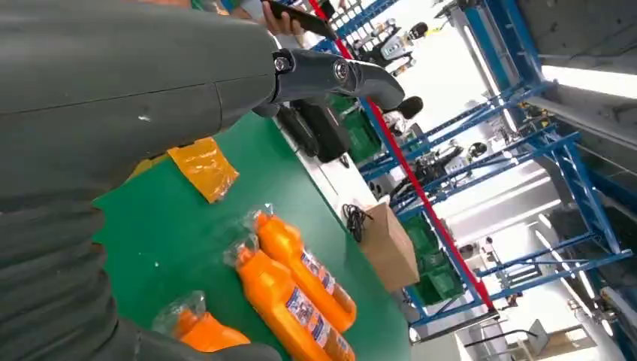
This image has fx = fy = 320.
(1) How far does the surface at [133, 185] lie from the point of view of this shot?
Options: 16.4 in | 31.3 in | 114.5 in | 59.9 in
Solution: 16.4 in
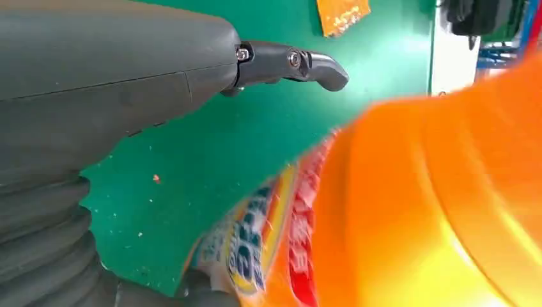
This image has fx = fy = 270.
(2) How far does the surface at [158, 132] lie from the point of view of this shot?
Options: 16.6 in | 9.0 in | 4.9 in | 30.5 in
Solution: 9.0 in
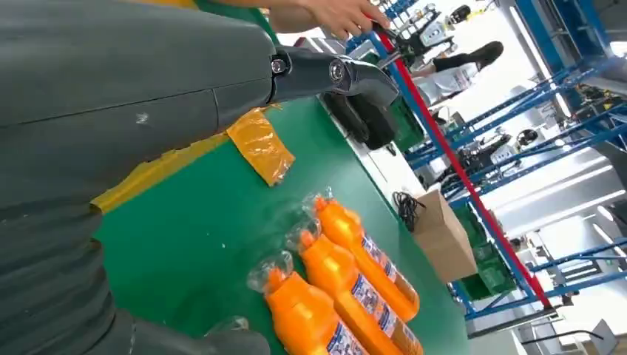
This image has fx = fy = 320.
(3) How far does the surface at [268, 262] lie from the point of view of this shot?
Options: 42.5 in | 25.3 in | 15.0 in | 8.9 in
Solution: 15.0 in
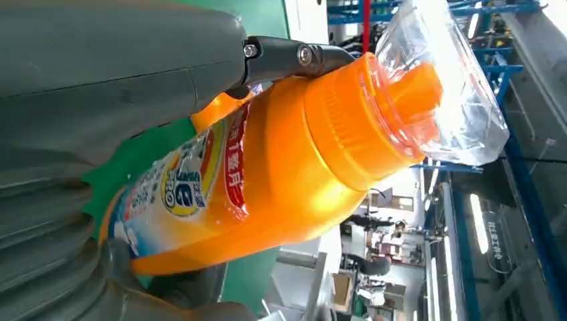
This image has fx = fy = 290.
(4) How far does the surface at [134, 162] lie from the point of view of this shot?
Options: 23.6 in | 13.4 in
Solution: 13.4 in
